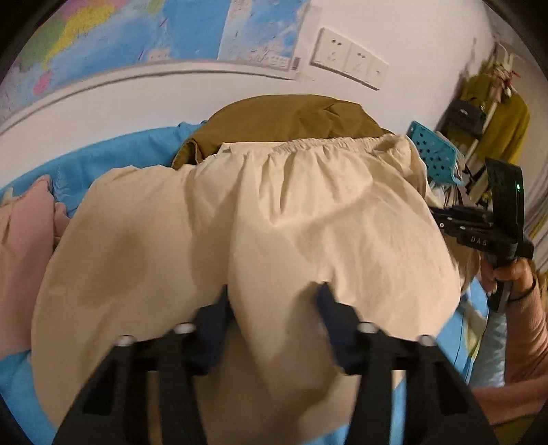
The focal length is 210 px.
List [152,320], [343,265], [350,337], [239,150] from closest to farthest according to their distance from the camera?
1. [350,337]
2. [152,320]
3. [343,265]
4. [239,150]

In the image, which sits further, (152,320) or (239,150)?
(239,150)

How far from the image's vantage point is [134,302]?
0.350 feet

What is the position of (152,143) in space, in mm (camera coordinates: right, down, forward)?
(-188, -134, 262)

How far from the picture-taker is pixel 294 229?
154 millimetres

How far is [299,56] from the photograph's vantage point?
254 mm

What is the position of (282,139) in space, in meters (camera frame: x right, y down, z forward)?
(0.007, -0.110, 0.233)

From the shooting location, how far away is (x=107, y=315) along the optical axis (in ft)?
0.314

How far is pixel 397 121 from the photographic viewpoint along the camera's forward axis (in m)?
0.493

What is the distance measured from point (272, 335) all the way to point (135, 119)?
0.339 m

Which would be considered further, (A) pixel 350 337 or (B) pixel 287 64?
(B) pixel 287 64

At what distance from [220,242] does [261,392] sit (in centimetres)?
9.6

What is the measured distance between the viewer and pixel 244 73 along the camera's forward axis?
0.258 m

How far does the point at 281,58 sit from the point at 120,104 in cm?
25.7

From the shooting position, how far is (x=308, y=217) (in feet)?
0.535

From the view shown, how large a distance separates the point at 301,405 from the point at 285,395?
0.010 m

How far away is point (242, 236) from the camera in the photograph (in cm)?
12.9
